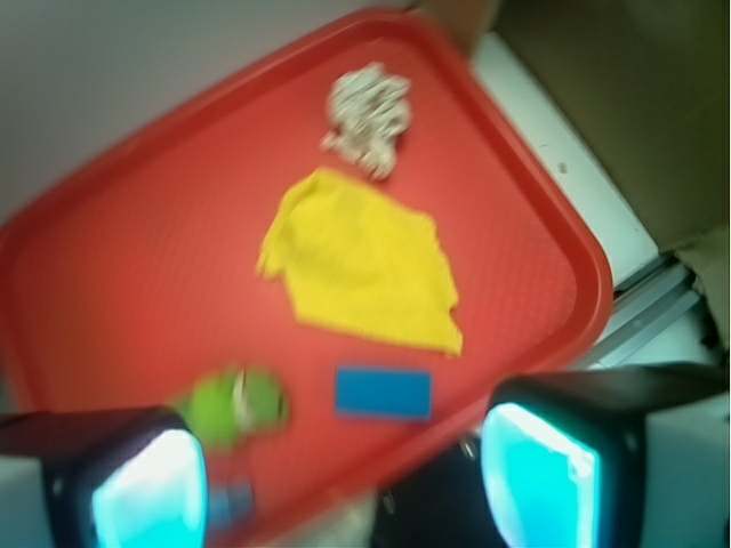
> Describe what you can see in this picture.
A red tray holds a yellow cloth, a crumpled whitish item, a blue block, a blurry green object and another bluish item, with two glowing gripper fingers at the bottom of the view.
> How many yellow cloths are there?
There is one yellow cloth.
> Kindly provide the distance between the cloth near (360, 264) and the plush toy near (233, 405).
about 5.3 inches
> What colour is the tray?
The tray is red.
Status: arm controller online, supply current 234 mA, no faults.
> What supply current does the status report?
The supply current is 234 mA.
> Quick one: depth of the cloth near (360, 264)?
about 11.1 inches
